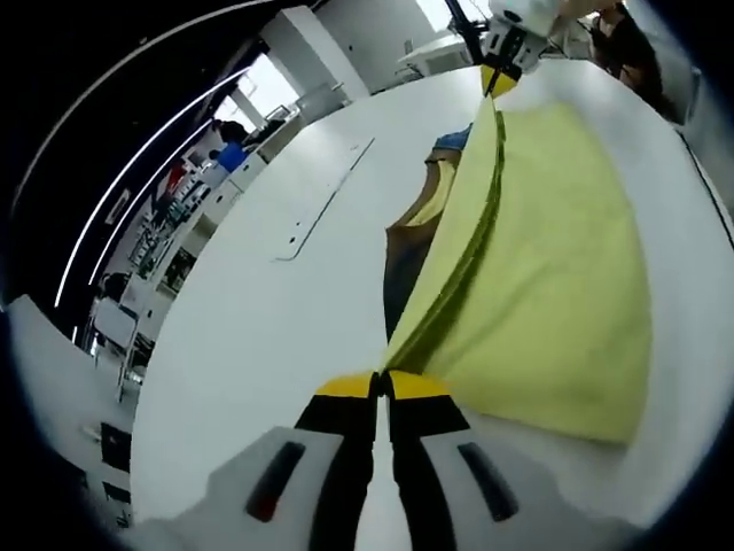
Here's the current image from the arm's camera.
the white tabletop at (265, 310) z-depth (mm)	269
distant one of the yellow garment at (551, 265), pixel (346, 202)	pixel (346, 202)
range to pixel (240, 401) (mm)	203
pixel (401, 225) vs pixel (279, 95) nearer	pixel (401, 225)
